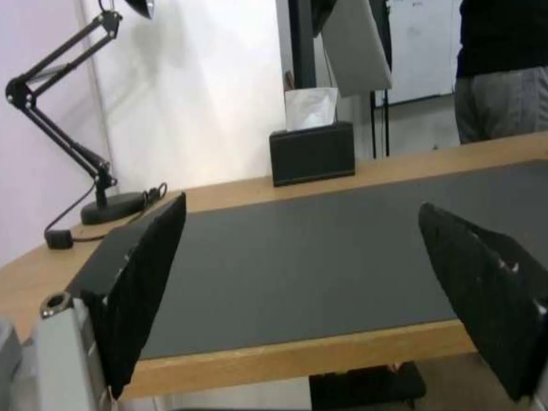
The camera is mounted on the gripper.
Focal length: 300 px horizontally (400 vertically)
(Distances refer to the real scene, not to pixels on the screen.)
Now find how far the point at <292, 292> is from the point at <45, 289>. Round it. About 0.35 meters.
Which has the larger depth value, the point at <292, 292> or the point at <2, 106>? The point at <2, 106>.
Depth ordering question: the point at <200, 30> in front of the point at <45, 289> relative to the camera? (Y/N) N.
